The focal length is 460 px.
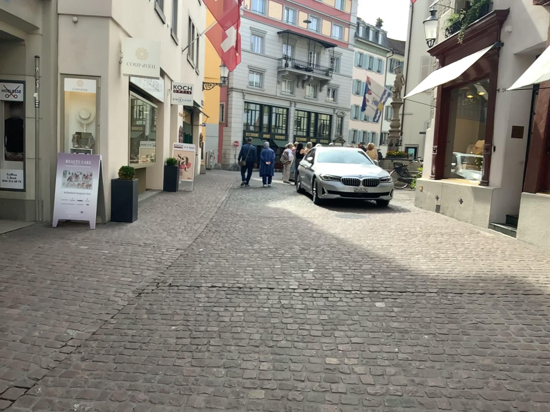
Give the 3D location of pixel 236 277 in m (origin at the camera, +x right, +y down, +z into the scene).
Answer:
(-0.35, 0.73, 4.76)

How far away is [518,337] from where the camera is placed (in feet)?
10.8

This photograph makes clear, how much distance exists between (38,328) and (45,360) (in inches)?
21.6

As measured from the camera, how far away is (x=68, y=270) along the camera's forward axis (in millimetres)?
4797

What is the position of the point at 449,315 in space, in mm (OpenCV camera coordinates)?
(1423, 872, 3676)

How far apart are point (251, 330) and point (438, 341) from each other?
132 centimetres

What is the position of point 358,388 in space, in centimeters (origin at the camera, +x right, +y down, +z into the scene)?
(50, 103, 260)

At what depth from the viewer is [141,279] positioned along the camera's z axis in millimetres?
4629

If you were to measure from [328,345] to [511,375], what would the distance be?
1.11 m

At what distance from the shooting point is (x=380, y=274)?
485 cm

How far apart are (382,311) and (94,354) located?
7.24 feet

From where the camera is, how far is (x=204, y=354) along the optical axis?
3018 mm

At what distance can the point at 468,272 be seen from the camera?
499cm

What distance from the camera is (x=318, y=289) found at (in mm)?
4340

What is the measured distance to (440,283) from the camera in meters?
4.56

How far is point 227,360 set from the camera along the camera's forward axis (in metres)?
2.93

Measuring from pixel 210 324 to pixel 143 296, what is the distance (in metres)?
0.92
